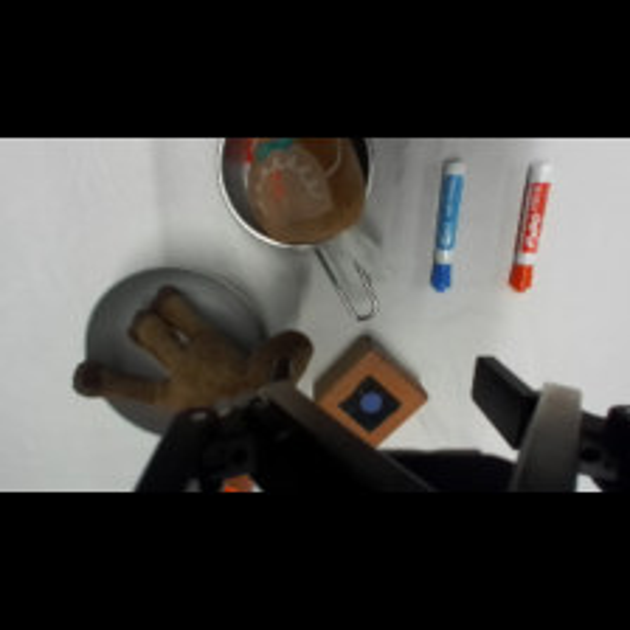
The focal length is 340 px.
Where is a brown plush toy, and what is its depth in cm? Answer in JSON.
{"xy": [206, 369], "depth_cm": 29.0}
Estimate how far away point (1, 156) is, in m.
0.330
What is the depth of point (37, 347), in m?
0.382
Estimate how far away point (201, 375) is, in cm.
29.0
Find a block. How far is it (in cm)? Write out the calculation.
Position in the image: (367, 389)
Edge pixels: (338, 362), (399, 423)
Apparent size = √((399 − 338)² + (423 − 362)²) = 86 px
Physical size ≈ 9.4 cm
Distance = focal length × physical size ÷ apparent size = 340 × 9.4 ÷ 86 = 37.2 cm
